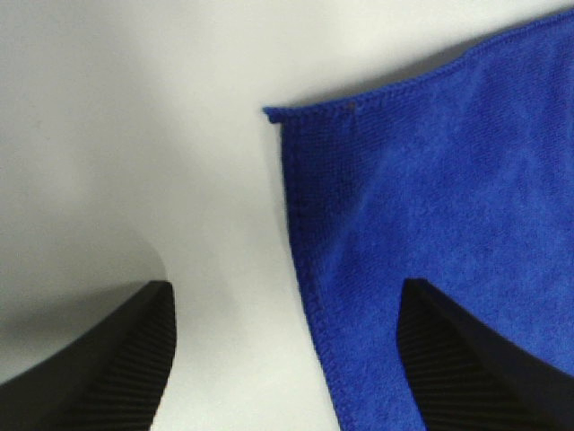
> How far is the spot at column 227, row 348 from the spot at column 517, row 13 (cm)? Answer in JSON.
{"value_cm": 15.5}
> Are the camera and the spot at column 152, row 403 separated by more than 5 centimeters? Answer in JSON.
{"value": true}
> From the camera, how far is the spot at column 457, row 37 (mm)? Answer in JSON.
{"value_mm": 153}
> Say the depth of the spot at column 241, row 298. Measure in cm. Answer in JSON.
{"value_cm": 13.2}
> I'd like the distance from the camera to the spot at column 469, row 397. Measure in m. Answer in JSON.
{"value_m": 0.082}
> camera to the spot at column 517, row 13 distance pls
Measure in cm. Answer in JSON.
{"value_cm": 16.4}
